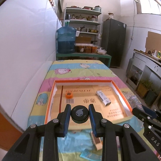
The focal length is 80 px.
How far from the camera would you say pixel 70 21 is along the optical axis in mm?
1634

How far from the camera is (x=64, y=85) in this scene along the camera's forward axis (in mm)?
369

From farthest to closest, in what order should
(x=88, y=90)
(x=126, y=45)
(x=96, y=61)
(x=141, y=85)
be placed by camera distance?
(x=126, y=45)
(x=141, y=85)
(x=96, y=61)
(x=88, y=90)

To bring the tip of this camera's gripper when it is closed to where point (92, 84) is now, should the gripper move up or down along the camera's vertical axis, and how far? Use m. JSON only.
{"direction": "up", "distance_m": 0.027}

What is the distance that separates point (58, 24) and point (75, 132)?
4.276ft

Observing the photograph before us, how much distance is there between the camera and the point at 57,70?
0.529 m

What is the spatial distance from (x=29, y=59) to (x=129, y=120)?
17.99 inches

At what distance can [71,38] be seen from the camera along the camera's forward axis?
926 mm

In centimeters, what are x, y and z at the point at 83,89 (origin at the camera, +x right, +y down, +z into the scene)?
(1.2, 4.4, 35.3)

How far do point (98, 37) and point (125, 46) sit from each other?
0.924m

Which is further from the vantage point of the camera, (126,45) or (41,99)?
(126,45)

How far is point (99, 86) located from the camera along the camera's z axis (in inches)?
15.04

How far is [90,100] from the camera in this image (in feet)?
0.950

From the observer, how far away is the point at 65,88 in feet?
1.170

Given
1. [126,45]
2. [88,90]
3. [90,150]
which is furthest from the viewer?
[126,45]

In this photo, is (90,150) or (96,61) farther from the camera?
(96,61)

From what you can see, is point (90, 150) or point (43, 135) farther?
point (90, 150)

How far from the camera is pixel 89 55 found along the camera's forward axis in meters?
1.023

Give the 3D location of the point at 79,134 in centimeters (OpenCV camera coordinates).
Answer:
(-0.3, 15.1, 17.5)

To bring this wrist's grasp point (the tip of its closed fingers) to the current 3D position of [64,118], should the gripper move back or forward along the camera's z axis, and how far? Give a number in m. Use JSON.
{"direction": "back", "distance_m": 0.050}

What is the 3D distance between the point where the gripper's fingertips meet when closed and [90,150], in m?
0.141

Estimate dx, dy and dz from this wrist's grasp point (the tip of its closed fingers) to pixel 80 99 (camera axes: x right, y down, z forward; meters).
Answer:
(0.003, 0.029, 0.164)

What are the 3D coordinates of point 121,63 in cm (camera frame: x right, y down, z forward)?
(134.3, -57.7, 220.4)

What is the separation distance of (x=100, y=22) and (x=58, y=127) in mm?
2371

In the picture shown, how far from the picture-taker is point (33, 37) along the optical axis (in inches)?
10.03

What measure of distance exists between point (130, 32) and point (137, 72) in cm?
133.7

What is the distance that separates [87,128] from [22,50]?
32.8cm
